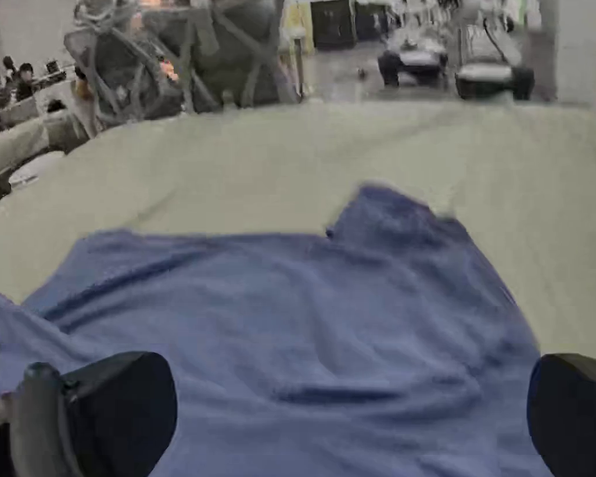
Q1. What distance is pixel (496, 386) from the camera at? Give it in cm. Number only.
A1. 21.8

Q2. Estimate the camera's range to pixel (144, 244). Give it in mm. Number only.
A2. 488

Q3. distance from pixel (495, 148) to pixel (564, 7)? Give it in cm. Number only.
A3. 265.6

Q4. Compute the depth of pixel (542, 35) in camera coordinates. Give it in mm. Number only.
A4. 2151

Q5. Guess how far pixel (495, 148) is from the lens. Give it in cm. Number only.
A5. 60.3

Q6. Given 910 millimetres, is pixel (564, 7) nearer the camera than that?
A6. no

